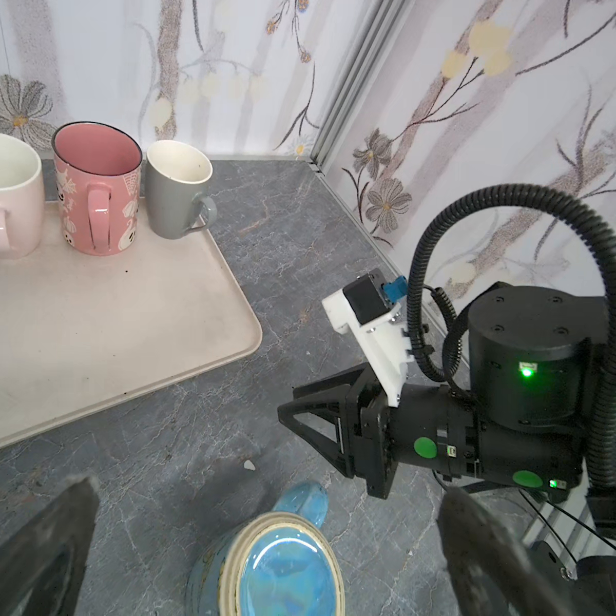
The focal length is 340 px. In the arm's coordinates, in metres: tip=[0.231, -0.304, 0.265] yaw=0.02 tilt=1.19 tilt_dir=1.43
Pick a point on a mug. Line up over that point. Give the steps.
Mug: pixel (268, 576)
Going straight down, the gripper lands at: (144, 573)
Gap right in the picture ~ 0.060 m
Gap up in the picture ~ -0.007 m
Picture right, in the arm's axes = (cos(yaw), sin(yaw)) = (cos(0.02), sin(0.02)) = (1.000, 0.020)
Picture up, in the arm's axes = (-sin(yaw), cos(yaw)) = (-0.020, 1.000)
Move = gap right * picture right + gap up * picture up = 0.060 * (1.000, 0.020) + (-0.007) * (-0.020, 1.000) = (0.060, -0.006) m
Target = tip + move = (0.231, -0.304) + (0.060, -0.006) = (0.291, -0.310) m
Length of the move = sqrt(0.060**2 + (-0.006)**2) = 0.060 m
Already lined up (within 0.02 m)? 0.060 >= 0.02, so no
